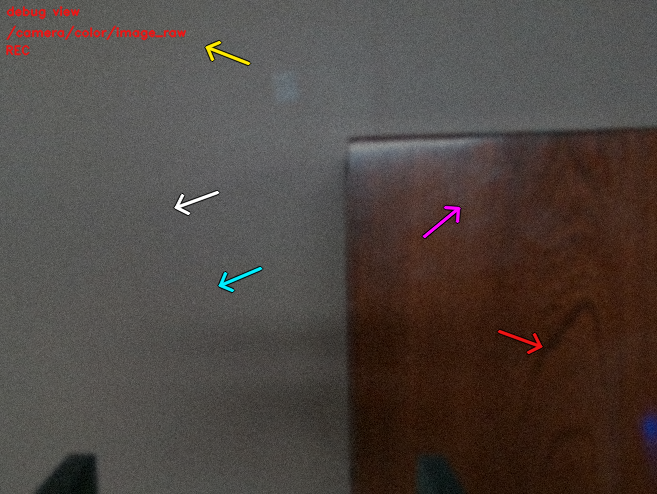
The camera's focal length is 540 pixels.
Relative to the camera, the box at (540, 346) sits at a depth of 15 inches.
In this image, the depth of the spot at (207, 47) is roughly 22 inches.
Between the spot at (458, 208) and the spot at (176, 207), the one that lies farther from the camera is the spot at (176, 207).
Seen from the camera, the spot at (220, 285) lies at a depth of 23 inches.
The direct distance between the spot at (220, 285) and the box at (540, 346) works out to 13 inches.
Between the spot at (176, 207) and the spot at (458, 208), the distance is 13 inches.
